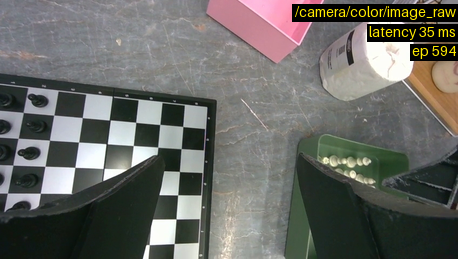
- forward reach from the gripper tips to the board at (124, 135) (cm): 11
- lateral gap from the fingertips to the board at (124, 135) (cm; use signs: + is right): -14
